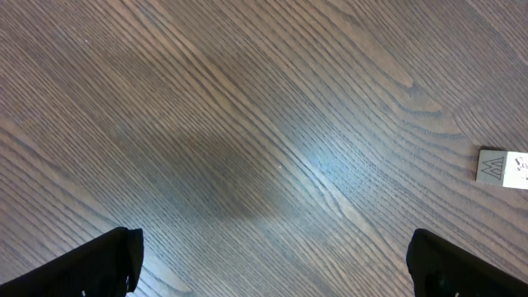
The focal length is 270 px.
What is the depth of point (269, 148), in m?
0.245
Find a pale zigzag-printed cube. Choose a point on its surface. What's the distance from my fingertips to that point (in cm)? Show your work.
Where the fingertips would meet: at (262, 244), depth ~ 9.5 cm
Pale zigzag-printed cube: at (503, 167), depth ~ 22.7 cm
Ahead = object depth - fingertip depth = 22.7 - 9.5 = 13.2 cm
Right of the fingertips ~ 20.6 cm
Down from the fingertips ~ -1.8 cm
Straight-line distance = sqrt(ahead**2 + right**2 + down**2) = sqrt(13.2**2 + 20.6**2 + (-1.8)**2) = 24.5 cm
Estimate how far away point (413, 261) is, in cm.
9.0
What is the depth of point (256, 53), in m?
0.243
